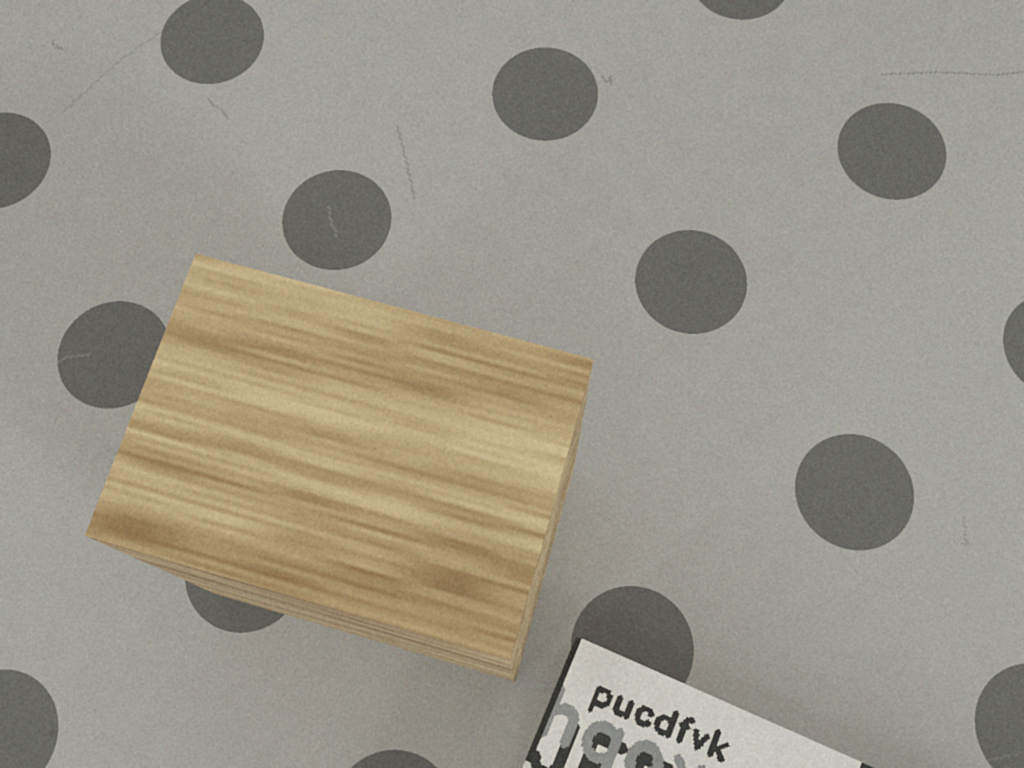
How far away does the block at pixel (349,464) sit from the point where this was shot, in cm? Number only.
16.1
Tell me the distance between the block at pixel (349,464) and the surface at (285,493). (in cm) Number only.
1.0
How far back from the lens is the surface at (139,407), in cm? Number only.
16.4
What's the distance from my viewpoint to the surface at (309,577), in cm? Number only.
15.7
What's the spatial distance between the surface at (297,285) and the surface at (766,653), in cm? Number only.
11.7
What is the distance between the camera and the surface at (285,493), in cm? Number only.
16.0
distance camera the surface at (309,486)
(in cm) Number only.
16.0
